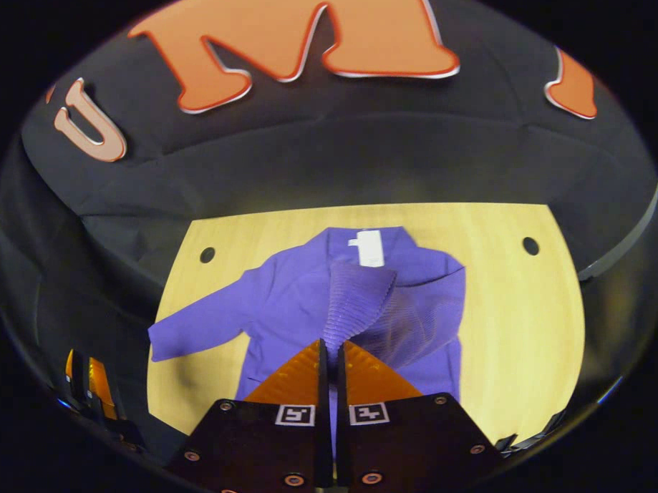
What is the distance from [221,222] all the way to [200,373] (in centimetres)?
49.0

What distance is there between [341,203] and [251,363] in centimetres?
46.4

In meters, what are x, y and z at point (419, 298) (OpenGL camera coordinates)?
(0.166, -0.108, -0.391)

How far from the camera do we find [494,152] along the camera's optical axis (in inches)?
11.68

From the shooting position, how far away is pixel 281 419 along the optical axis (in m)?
0.056

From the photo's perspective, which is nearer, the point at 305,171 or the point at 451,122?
the point at 451,122

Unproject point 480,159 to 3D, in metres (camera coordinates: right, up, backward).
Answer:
(0.278, 0.180, -0.326)

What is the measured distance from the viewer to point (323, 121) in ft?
0.923

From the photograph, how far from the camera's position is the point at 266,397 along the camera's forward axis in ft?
0.246

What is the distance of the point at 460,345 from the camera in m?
0.337

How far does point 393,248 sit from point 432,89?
36.0cm

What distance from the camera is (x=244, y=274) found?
0.521 meters

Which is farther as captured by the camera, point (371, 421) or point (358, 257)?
point (358, 257)

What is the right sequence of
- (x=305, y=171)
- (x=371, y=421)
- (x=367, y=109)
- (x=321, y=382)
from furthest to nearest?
(x=305, y=171), (x=367, y=109), (x=321, y=382), (x=371, y=421)

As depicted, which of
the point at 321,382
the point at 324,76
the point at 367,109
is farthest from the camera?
the point at 367,109

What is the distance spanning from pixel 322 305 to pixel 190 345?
349mm

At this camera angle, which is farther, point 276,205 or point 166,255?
point 166,255

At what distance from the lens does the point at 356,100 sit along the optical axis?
23.7 centimetres

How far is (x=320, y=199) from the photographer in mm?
544

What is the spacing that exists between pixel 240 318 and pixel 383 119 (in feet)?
1.653

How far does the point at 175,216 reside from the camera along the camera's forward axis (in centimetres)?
56.3

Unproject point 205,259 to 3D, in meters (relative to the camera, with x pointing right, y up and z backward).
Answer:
(-0.345, -0.040, -0.580)

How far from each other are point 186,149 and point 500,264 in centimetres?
69.1
